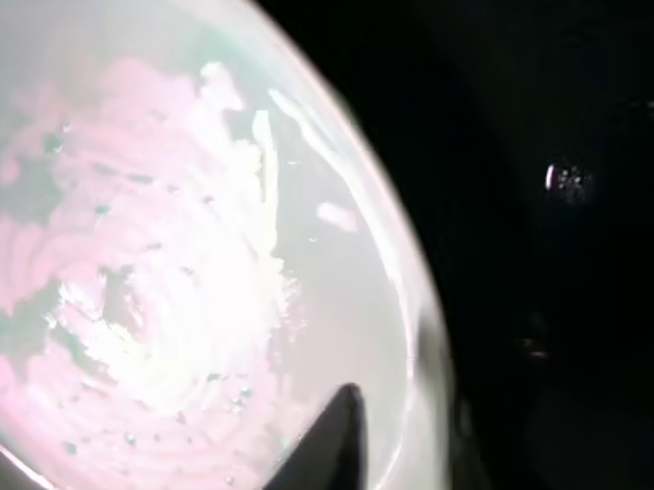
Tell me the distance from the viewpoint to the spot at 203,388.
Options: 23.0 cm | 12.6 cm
12.6 cm
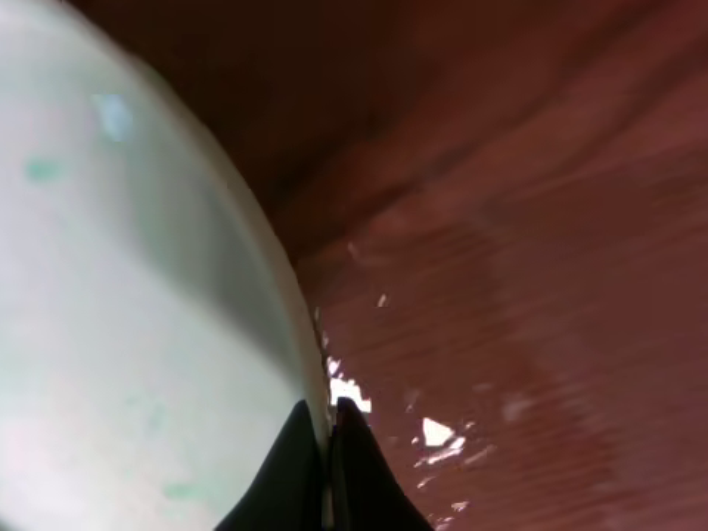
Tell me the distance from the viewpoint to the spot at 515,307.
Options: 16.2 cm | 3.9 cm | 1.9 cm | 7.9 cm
16.2 cm
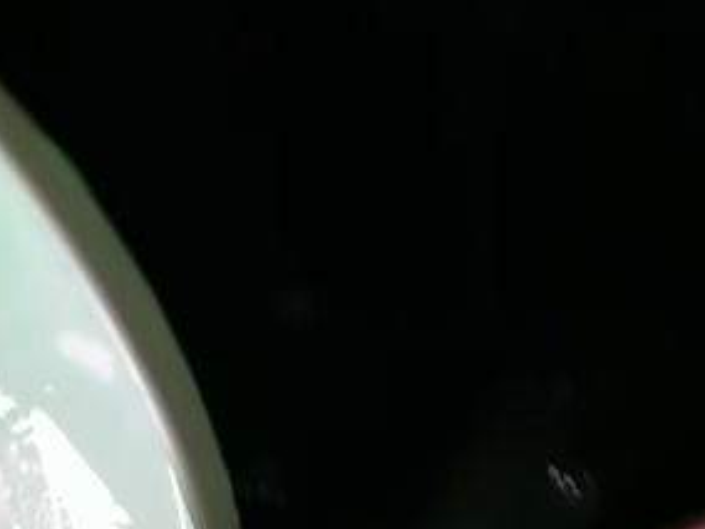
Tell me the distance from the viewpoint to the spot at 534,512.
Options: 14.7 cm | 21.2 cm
14.7 cm
